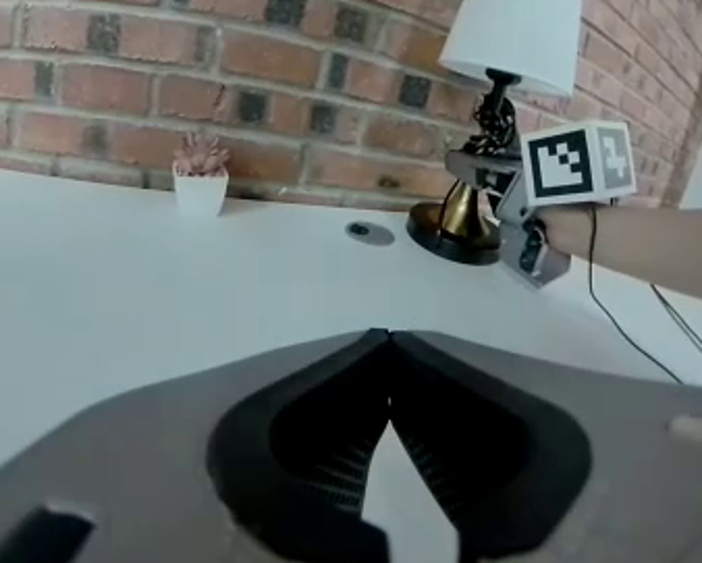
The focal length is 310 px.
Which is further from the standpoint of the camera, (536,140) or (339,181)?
(339,181)

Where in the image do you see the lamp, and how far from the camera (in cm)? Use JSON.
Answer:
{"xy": [516, 30], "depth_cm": 20.1}

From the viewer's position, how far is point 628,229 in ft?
0.642

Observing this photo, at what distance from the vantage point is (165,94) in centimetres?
27.6

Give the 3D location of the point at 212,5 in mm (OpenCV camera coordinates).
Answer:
(-156, -268, 229)

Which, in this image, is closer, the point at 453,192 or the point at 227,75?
the point at 227,75

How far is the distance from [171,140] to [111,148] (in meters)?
0.074

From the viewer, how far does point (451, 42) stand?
24.3 cm

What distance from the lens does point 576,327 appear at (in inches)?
11.06

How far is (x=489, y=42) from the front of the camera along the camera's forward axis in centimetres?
21.6

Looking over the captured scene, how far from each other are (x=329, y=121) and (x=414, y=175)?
0.145 m

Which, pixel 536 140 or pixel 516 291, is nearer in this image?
pixel 536 140

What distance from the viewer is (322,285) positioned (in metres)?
0.278

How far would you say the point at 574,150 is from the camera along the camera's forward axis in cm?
19.2

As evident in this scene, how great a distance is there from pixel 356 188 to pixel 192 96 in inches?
8.99

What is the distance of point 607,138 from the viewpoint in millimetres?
177

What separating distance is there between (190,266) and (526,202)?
296mm

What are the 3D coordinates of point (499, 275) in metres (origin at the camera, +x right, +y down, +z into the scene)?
(0.169, -0.001, 0.343)
